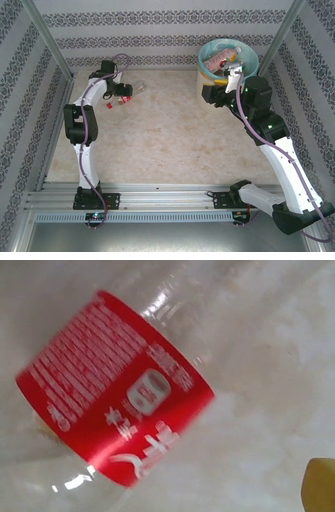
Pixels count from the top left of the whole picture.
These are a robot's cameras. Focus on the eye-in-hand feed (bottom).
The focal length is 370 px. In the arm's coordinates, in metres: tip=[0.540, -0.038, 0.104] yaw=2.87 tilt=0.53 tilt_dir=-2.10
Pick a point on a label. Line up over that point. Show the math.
Label: pixel (116, 387)
Where the gripper would land: (126, 453)
Gap right in the picture ≈ -0.004 m
Gap up in the picture ≈ 0.021 m
Picture right, in the arm's axes = (cos(yaw), sin(yaw)) = (cos(2.87), sin(2.87)) = (-0.963, 0.268)
Picture up, in the arm's axes = (-sin(yaw), cos(yaw)) = (-0.268, -0.963)
Move = gap right * picture right + gap up * picture up = -0.004 * (-0.963, 0.268) + 0.021 * (-0.268, -0.963) = (-0.002, -0.021) m
New position = tip + move = (0.540, -0.038) + (-0.002, -0.021) = (0.538, -0.059) m
Length of the move = sqrt((-0.002)^2 + (-0.021)^2) = 0.021 m
Lined up before the move (within 0.02 m)? 0.021 >= 0.02, so no
